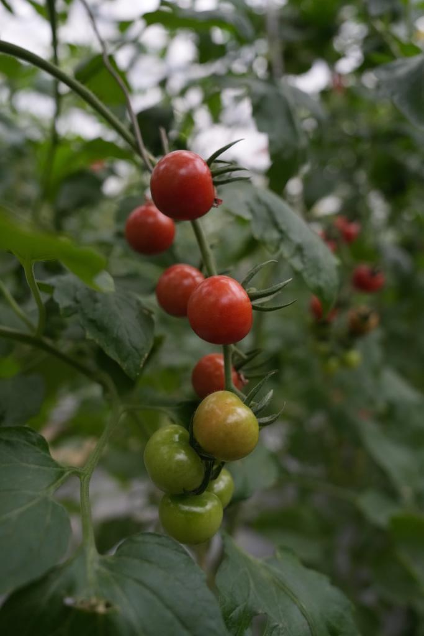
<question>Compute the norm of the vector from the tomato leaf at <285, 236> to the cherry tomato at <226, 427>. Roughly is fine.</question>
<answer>14 centimetres</answer>
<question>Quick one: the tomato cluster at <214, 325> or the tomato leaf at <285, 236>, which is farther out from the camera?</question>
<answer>The tomato leaf</answer>
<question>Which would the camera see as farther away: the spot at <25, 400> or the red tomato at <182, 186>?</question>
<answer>The spot at <25, 400></answer>
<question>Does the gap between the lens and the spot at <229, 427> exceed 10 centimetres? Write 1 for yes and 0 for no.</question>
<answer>1</answer>
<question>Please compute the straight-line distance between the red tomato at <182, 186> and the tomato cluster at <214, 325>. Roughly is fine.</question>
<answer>6 centimetres</answer>
